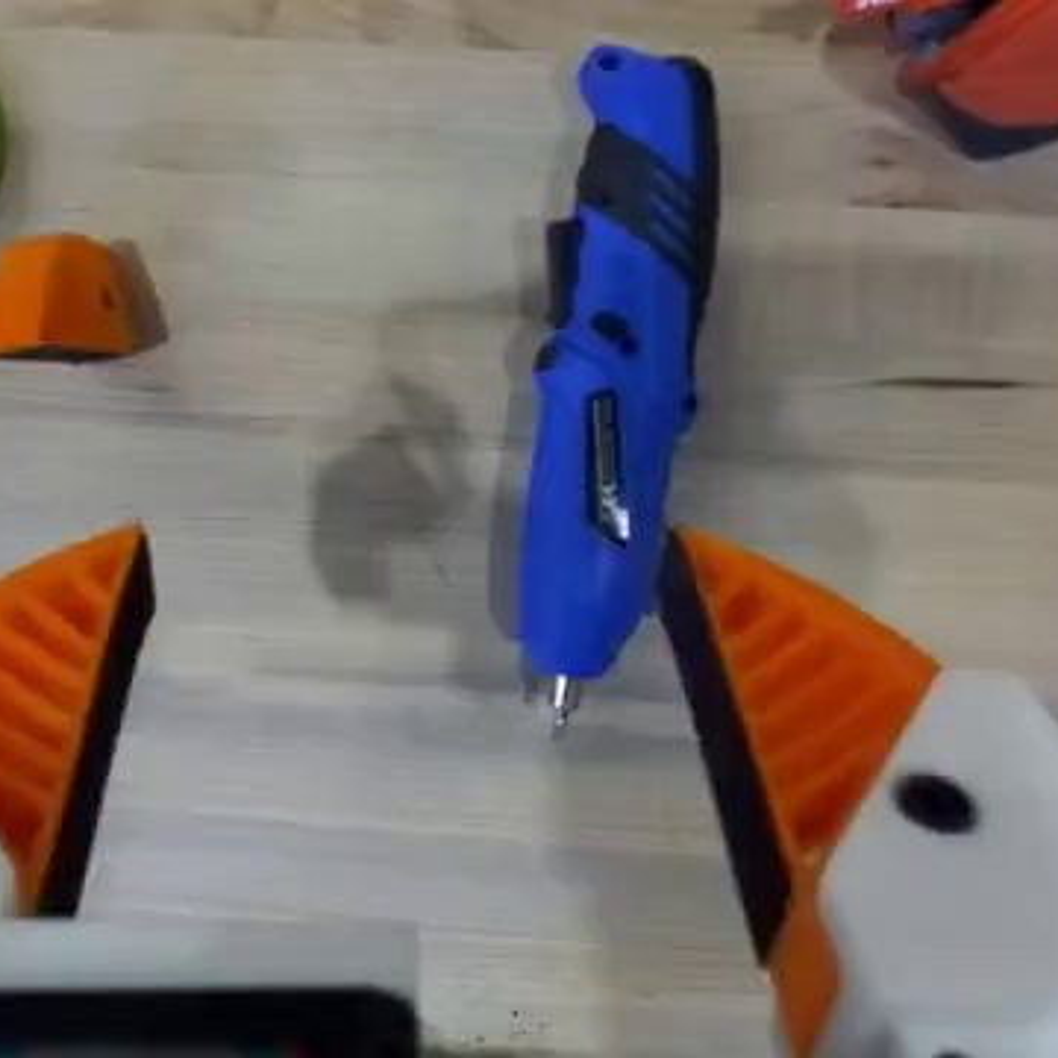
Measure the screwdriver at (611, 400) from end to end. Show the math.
Real span ~ 21.2 cm
Edge pixels: (572, 705), (655, 58)
Span in pixels = sqrt((655 - 572)**2 + (705 - 58)**2) = 652 px
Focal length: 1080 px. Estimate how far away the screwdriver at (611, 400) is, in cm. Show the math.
Depth = focal length * real span / span in pixels = 1080 * 21.2 / 652 = 35.1 cm
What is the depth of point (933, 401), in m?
0.374
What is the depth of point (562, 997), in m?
0.410
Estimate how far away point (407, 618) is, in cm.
39.4
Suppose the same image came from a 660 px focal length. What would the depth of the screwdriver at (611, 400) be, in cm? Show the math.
Depth = focal length * real span / span in pixels = 660 * 21.2 / 652 = 21.5 cm
